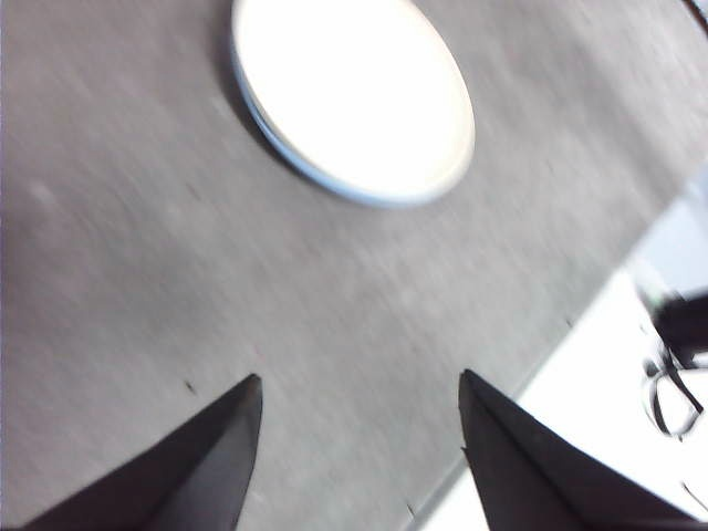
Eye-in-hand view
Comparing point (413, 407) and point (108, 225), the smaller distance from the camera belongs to point (108, 225).
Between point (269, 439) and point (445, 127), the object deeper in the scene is point (445, 127).
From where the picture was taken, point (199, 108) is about 0.34 m away.
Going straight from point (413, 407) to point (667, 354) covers 0.31 m.
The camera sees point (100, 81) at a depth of 0.31 m.
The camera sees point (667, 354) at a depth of 0.50 m.
